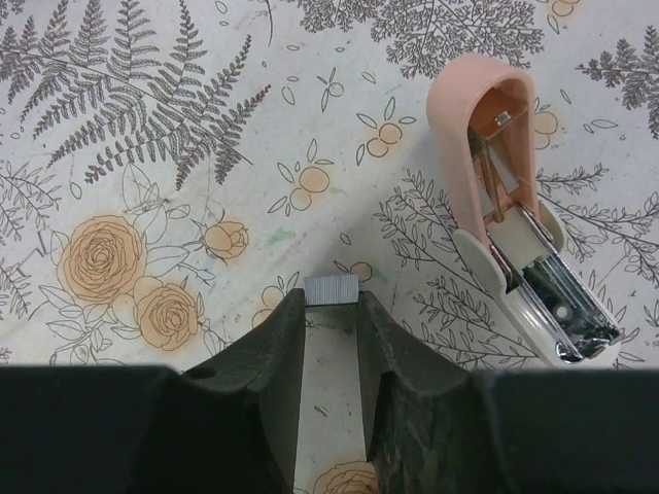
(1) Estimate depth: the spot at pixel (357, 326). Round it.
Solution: About 14 cm.
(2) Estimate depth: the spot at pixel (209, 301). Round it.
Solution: About 16 cm.
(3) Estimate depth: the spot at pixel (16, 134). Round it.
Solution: About 19 cm.
